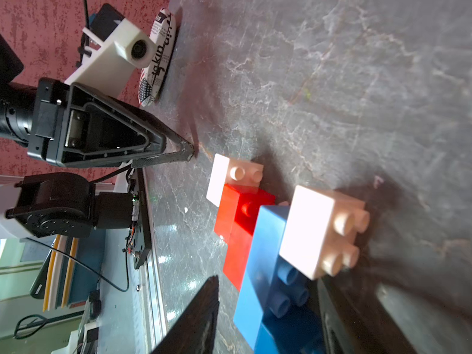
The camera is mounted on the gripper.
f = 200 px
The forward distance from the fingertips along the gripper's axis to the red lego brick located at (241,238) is 0.03 m.
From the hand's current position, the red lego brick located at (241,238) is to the left.
